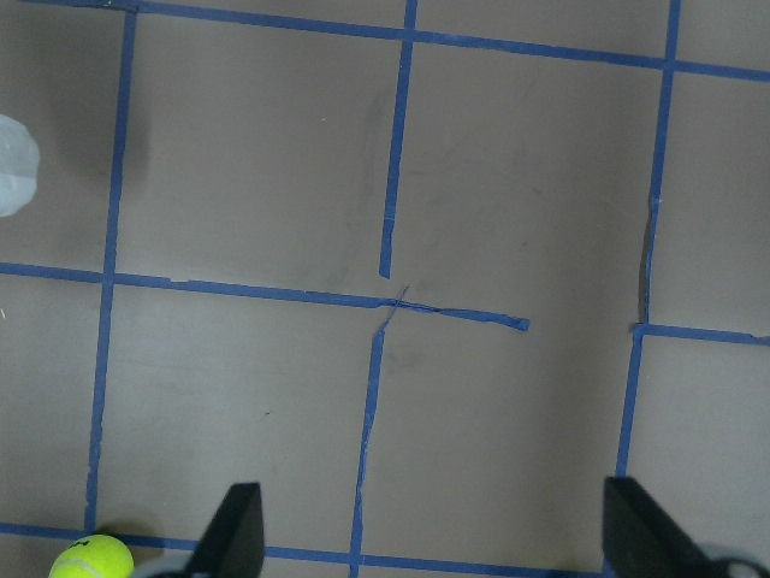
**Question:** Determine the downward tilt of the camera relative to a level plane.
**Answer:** 88 deg

